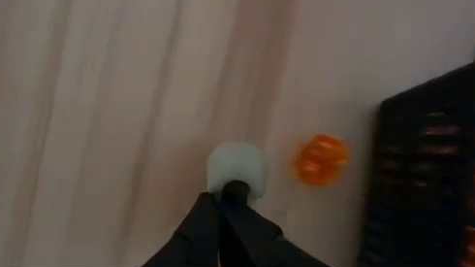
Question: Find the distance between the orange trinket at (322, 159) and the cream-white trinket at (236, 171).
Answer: 49 millimeters

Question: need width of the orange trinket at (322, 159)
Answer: 23 millimeters

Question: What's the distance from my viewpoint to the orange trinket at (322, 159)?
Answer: 135 millimeters

